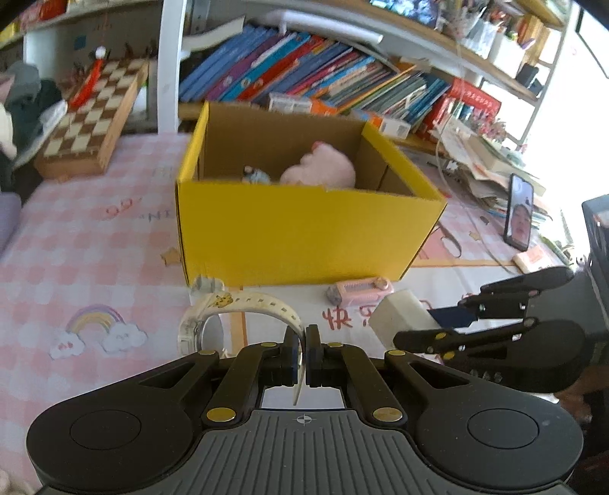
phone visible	1
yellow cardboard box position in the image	(304, 232)
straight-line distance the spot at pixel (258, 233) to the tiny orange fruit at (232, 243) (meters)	Not visible
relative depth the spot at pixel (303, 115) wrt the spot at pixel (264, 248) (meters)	0.115
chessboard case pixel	(91, 122)
